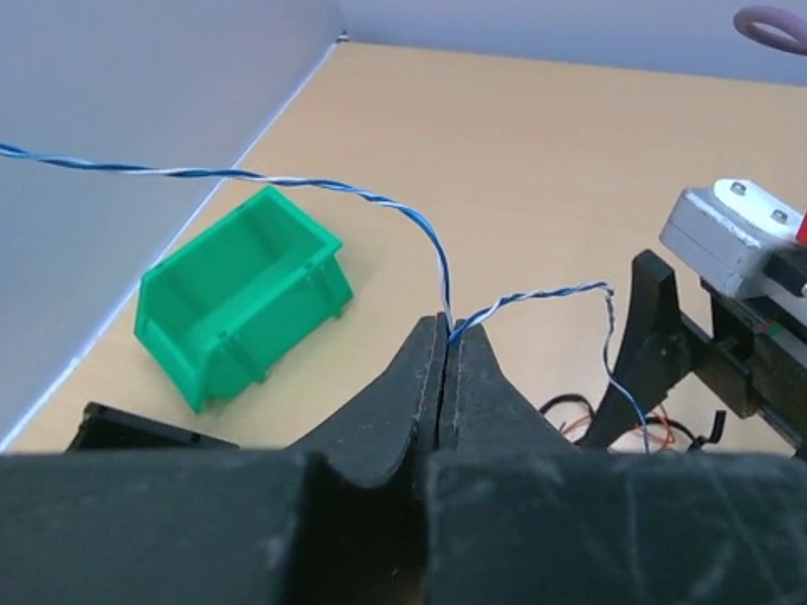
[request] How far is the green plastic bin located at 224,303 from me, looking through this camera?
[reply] 63.7 cm or so.
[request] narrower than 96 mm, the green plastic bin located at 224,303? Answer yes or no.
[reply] no
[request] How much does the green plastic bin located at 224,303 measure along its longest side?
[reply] 18.5 cm or so.
